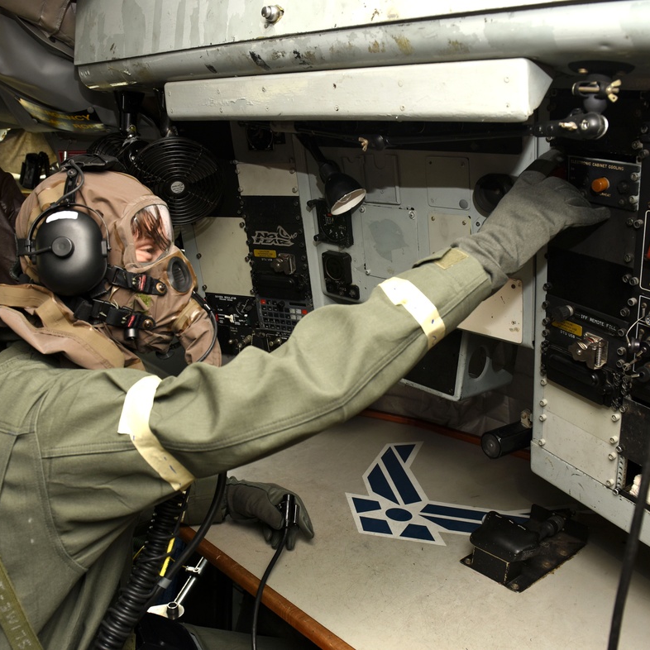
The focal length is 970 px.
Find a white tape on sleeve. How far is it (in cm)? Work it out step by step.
Location: (146, 437)
Edges: (130, 388), (176, 489)
Size in pixels = sqrt((176 - 130)^2 + (489 - 388)^2) = 111 px
True size: about 11.9 cm
Distance = focal length * true size / size in pixels = 970 * 11.9 / 111 = 104.0 cm
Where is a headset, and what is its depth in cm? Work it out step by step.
Location: (69, 236)
Edges: (59, 293), (86, 155)
Size in pixels = sqrt((86 - 59)^2 + (293 - 155)^2) = 141 px
True size: about 17.8 cm
Distance = focal length * true size / size in pixels = 970 * 17.8 / 141 = 122.5 cm
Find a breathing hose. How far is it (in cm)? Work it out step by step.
Location: (142, 576)
Edges: (106, 649), (182, 492)
Size in pixels = sqrt((182 - 106)^2 + (649 - 492)^2) = 174 px
True size: about 22.8 cm
Distance = focal length * true size / size in pixels = 970 * 22.8 / 174 = 127.1 cm
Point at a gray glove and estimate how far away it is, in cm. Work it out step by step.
Location: (528, 219)
Edges: (480, 262), (571, 184)
Size in pixels = sqrt((571 - 480)^2 + (262 - 184)^2) = 120 px
True size: about 14.4 cm
Distance = focal length * true size / size in pixels = 970 * 14.4 / 120 = 116.4 cm
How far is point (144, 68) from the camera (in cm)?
146.3
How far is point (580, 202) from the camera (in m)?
1.197
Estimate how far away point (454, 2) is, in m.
1.063
